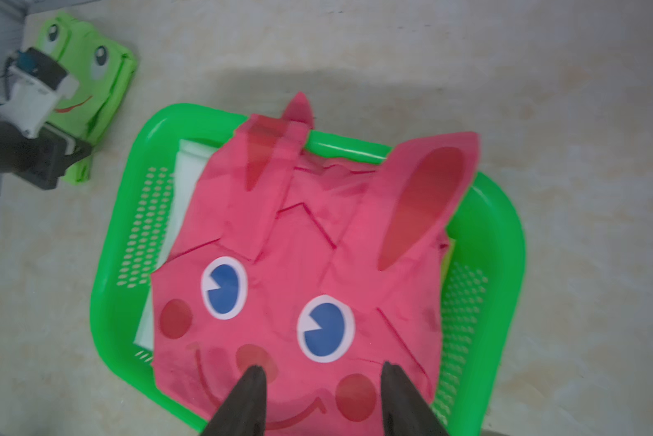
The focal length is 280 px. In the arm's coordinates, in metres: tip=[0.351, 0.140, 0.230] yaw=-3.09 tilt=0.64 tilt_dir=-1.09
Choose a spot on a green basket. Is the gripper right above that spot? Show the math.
Green basket: at (488, 260)
Where the gripper would land: (374, 297)
Offset right in the picture: about 0.081 m
Offset up in the picture: about 0.027 m
Picture right, in the arm's axes = (cos(yaw), sin(yaw)) = (cos(-3.09), sin(-3.09)) = (-0.999, -0.052)
Picture up, in the arm's axes = (-sin(yaw), cos(yaw)) = (0.052, -0.999)
Move = offset right * picture right + offset up * picture up = 0.081 * (-0.999, -0.052) + 0.027 * (0.052, -0.999) = (-0.080, -0.031) m
Target = tip + move = (0.351, 0.140) + (-0.080, -0.031) = (0.271, 0.109) m
Length of the move = sqrt((-0.080)^2 + (-0.031)^2) = 0.086 m
Lined up (within 0.02 m)? 0.086 >= 0.02, so no
